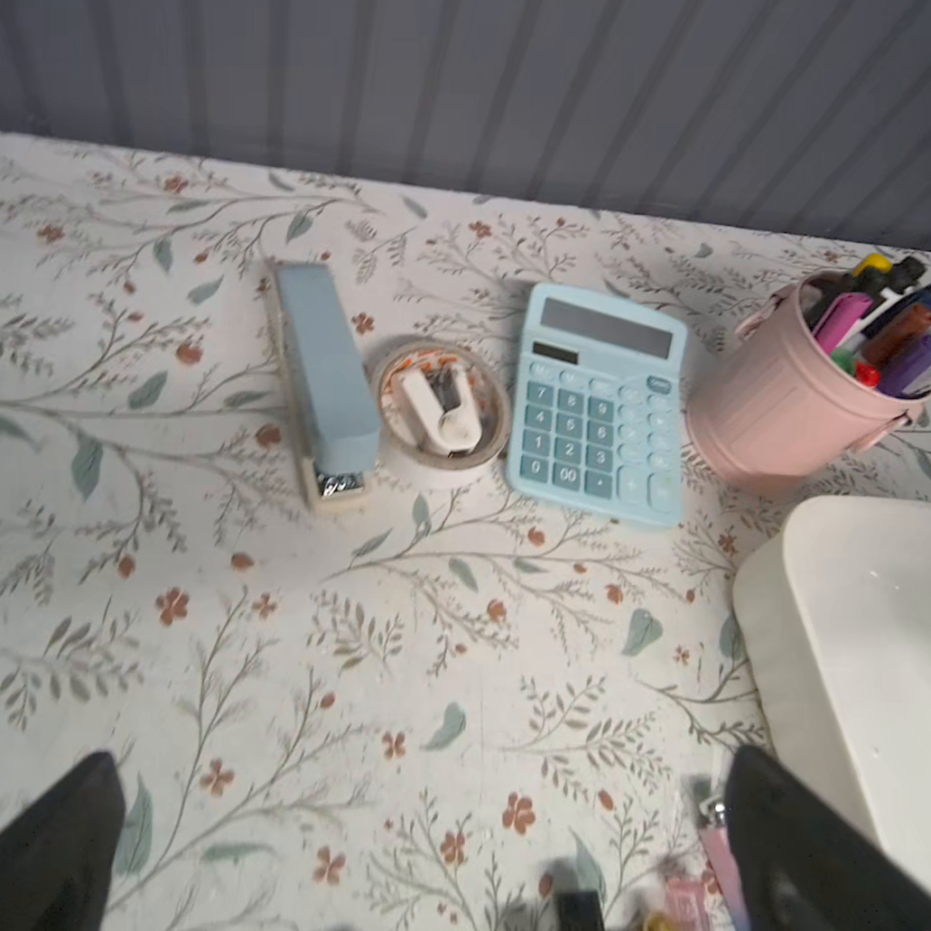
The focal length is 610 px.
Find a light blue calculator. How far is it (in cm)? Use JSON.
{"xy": [602, 353], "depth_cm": 42.2}
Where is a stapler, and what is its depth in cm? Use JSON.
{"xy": [320, 353], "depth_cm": 33.1}
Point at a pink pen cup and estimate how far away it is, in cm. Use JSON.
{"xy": [777, 414], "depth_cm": 37.6}
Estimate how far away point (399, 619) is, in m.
0.33
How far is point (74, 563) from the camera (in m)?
0.31
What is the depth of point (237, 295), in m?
0.41
